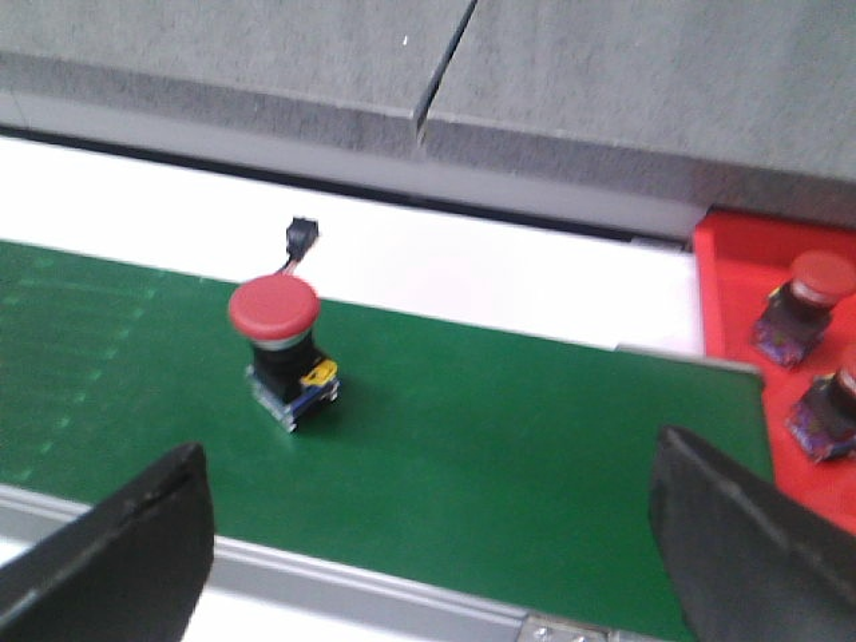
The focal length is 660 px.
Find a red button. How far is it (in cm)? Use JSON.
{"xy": [274, 306], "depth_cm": 27.1}
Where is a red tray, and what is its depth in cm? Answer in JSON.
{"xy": [744, 253], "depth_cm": 50.1}
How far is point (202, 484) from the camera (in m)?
0.109
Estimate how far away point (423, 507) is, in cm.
29.6
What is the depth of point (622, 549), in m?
0.287
